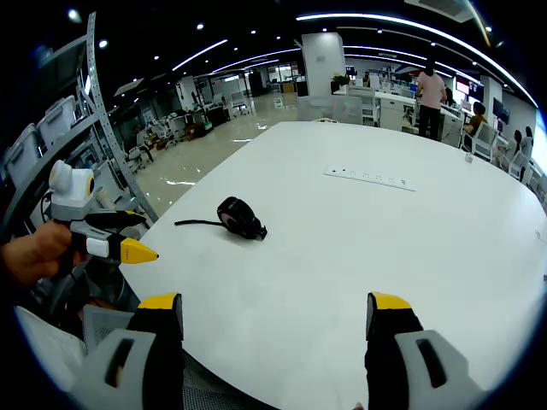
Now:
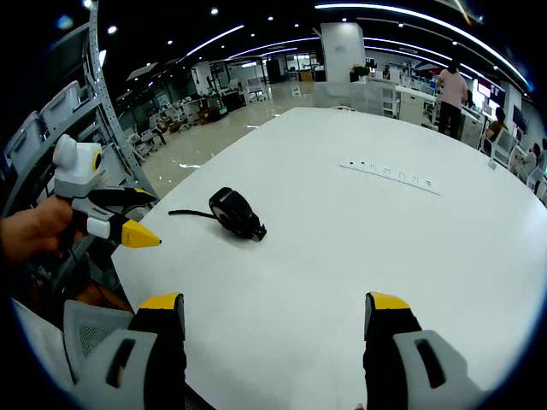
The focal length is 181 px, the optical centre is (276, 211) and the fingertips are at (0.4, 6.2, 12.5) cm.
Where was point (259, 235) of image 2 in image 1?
[261, 235]
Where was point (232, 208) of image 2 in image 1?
[239, 213]
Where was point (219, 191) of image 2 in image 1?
[225, 200]
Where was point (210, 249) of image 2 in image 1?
[218, 253]
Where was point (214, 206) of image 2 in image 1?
[222, 212]
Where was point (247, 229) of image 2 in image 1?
[251, 231]
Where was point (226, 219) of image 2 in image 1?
[233, 222]
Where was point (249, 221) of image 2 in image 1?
[252, 223]
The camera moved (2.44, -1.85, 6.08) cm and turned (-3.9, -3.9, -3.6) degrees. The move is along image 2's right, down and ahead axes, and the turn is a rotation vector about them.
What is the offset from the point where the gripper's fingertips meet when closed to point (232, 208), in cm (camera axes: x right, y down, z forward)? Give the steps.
Match in image 1: (239, 213)
Lens distortion: small
Without the rotation = (239, 213) rotated by (3.9, 3.9, 3.6) degrees = (252, 199)
Parallax in x = 252 - 232 = 20 px
Pixels from centre = 252 - 276 = -24 px
Depth = (focal length * move right - pixels from centre * move ahead) / parallax = (181 * 2.44 - (-24) * 6.08) / 20 = (441.64 - (-145.92)) / 20 = 587.56 / 20 = 29.4 cm
Right of the camera ≈ -7.3 cm
Down from the camera ≈ -0.4 cm
Offset = (right, down, depth) - fingertips = (-7.3, -0.4, 29.4) - (0.4, 6.2, 12.5) = (-7.7, -6.6, 16.9) cm
Would the fingertips close on that exact spot? no
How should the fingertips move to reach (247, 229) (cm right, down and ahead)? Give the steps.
Match in image 1: (251, 231)
Lens distortion: small
Without the rotation = (251, 231) rotated by (3.9, 3.9, 3.6) degrees = (263, 217)
Parallax in x = 263 - 247 = 16 px
Pixels from centre = 263 - 276 = -13 px
Depth = (focal length * move right - pixels from centre * move ahead) / parallax = (181 * 2.44 - (-13) * 6.08) / 16 = (441.64 - (-79.04)) / 16 = 520.68 / 16 = 32.5 cm
Right of the camera ≈ -5.4 cm
Down from the camera ≈ 3.3 cm
Offset = (right, down, depth) - fingertips = (-5.4, 3.3, 32.5) - (0.4, 6.2, 12.5) = (-5.8, -2.9, 20.0) cm
Would the fingertips close on that exact spot? no
